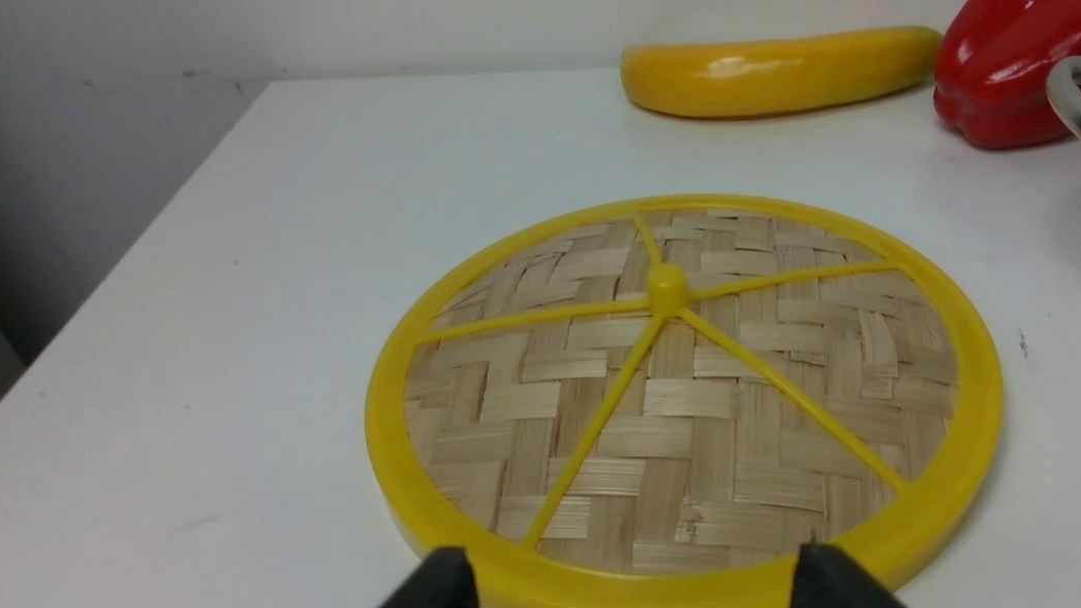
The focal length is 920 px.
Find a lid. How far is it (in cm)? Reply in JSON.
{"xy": [684, 391], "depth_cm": 29.7}
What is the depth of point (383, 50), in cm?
53.1
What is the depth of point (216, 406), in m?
0.34
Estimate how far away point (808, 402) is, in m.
0.29
